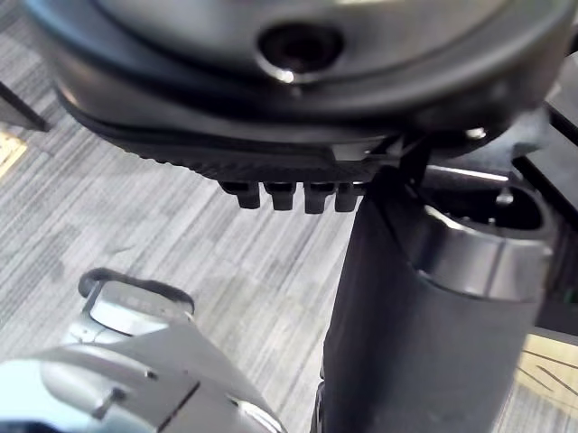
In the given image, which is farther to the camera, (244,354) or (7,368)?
(244,354)

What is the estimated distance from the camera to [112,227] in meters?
0.513

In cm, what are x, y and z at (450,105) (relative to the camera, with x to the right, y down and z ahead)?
(2.5, -2.1, 4.5)

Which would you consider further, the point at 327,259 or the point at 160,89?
the point at 327,259

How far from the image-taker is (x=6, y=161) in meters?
0.470

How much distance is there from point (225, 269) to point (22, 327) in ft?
1.180

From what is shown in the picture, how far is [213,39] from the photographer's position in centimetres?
4.1

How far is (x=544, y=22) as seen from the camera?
3.5cm

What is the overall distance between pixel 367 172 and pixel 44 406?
10.7 cm

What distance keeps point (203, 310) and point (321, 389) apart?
0.530 metres

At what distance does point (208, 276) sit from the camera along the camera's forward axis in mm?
558

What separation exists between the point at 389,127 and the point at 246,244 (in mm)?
553

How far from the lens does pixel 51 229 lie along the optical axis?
487 millimetres

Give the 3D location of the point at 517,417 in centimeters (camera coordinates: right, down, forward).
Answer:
(71.6, 60.8, 87.0)

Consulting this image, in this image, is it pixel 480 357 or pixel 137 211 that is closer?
pixel 480 357

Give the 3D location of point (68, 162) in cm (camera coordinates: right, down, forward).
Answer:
(-42.9, -12.9, 49.4)

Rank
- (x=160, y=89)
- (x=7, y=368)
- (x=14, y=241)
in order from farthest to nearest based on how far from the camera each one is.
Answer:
(x=14, y=241) > (x=7, y=368) > (x=160, y=89)

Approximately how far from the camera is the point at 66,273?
0.492 m

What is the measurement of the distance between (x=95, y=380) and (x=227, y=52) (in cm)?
9.0

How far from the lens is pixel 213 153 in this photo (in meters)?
0.063

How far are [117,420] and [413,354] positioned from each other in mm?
76

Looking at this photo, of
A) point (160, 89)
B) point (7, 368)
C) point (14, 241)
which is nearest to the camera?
point (160, 89)

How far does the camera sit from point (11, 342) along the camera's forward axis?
460mm
